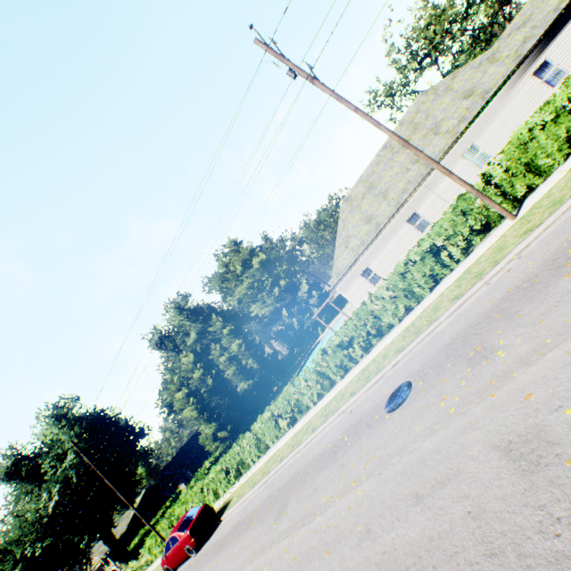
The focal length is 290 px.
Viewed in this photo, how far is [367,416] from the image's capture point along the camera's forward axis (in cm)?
898

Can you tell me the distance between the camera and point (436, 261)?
1178cm

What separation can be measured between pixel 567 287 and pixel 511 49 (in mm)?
19625

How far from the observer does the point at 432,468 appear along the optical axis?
16.5 feet

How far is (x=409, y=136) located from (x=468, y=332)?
63.9ft

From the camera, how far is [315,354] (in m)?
44.1

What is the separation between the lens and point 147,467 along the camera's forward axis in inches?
2721

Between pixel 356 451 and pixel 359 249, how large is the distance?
16.2 metres

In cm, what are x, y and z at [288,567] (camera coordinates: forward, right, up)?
(668, 7, -661)

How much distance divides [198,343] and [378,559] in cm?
5068

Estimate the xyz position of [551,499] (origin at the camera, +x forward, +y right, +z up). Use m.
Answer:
(3.17, 2.96, -2.37)

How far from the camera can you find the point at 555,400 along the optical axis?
396 cm

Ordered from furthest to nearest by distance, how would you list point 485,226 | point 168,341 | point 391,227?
point 168,341 → point 391,227 → point 485,226

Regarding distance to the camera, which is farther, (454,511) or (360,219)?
(360,219)

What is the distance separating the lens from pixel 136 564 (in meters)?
27.8

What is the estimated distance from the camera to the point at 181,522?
52.3ft

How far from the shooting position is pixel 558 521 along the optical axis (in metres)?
2.98

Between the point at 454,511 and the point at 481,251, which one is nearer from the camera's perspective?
the point at 454,511

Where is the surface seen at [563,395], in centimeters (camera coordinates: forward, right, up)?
(391, 380, -151)

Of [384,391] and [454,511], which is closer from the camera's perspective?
[454,511]

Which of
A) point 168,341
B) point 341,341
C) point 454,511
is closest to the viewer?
point 454,511

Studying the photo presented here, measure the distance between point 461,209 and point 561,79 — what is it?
506 inches

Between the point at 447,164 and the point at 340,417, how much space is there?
1721 cm
